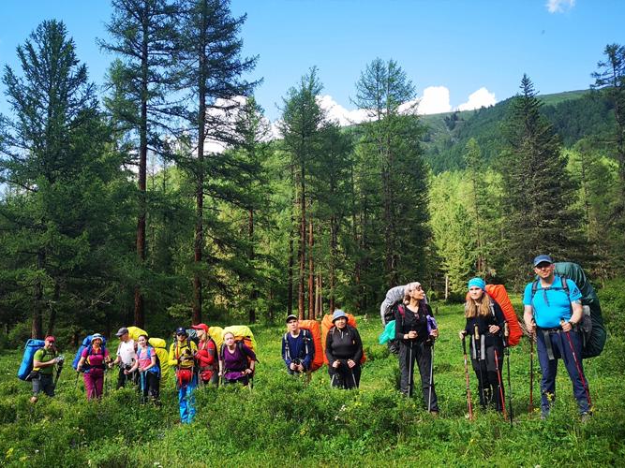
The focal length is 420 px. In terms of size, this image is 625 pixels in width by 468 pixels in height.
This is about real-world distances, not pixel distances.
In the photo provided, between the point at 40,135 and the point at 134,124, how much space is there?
173 inches

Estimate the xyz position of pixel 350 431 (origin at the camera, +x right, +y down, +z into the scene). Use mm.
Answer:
(507, 2641, 5620)

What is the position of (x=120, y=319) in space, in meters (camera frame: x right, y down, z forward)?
(-12.37, 5.52, 26.68)

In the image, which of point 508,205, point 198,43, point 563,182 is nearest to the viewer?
point 198,43

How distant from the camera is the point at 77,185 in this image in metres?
17.9

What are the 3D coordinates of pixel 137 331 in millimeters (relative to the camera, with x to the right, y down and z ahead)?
(-4520, 2523, 10693)

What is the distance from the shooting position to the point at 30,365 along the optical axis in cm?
938

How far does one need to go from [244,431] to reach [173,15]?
18181 mm

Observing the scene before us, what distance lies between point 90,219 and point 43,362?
1071 centimetres

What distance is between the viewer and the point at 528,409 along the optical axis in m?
6.69

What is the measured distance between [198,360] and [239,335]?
1003mm

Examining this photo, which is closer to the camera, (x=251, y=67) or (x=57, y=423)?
(x=57, y=423)

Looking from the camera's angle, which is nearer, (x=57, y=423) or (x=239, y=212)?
(x=57, y=423)

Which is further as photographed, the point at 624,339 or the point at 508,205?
the point at 508,205

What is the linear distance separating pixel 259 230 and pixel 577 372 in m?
30.5

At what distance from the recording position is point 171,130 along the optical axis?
1836 cm

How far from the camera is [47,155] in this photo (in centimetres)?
1796

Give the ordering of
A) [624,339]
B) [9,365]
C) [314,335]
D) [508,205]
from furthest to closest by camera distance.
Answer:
[508,205] > [9,365] > [624,339] > [314,335]

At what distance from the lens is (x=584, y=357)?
5.81 meters

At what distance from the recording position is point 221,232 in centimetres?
2019

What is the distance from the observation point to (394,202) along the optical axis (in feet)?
99.3

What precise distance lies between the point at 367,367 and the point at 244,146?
39.0ft

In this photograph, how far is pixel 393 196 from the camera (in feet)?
98.2
